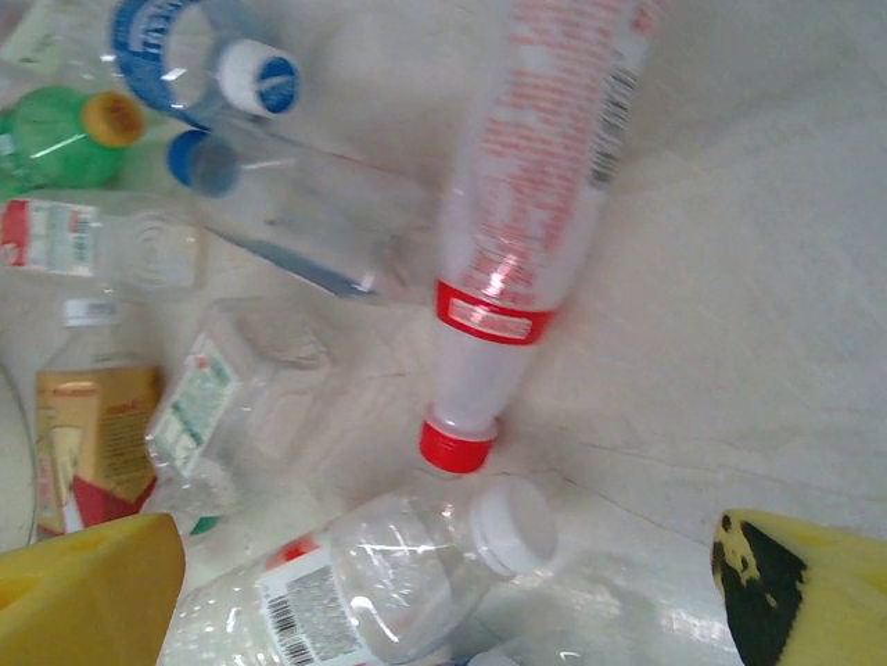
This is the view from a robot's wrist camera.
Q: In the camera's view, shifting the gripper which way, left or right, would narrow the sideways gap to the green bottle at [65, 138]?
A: left
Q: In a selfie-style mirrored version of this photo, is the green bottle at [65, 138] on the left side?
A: no
